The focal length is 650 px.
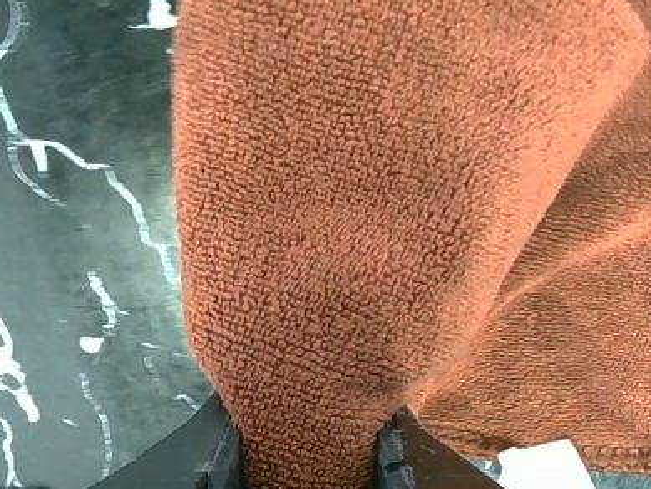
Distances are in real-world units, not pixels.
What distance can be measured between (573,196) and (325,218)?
0.08m

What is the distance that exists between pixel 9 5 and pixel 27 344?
9.7 cm

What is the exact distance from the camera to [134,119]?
7.18 inches

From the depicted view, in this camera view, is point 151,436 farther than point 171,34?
Yes

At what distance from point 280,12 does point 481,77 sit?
1.28 inches

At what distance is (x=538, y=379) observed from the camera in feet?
0.55

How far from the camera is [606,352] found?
0.17m

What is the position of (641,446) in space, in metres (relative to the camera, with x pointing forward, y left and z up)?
(0.174, -0.087, -0.056)

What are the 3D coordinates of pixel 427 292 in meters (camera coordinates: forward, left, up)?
(0.105, -0.016, -0.008)

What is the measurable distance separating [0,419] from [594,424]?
0.600ft

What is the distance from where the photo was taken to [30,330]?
200mm

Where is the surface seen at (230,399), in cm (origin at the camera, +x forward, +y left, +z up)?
(10.2, 1.5, -2.5)

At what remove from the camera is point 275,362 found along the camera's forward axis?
0.10 metres

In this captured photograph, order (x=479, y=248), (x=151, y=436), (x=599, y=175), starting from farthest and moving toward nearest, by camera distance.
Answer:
(x=151, y=436) > (x=599, y=175) > (x=479, y=248)

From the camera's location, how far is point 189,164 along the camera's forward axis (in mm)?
105

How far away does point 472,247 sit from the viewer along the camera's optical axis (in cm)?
10.7

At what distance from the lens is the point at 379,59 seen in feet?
0.34

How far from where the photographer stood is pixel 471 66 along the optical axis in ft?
0.34

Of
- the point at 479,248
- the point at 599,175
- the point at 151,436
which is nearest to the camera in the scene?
the point at 479,248

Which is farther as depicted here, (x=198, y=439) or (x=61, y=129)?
(x=61, y=129)

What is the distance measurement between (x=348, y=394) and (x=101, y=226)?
116mm

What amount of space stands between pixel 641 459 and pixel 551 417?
33mm

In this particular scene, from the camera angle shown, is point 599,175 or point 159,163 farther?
point 159,163
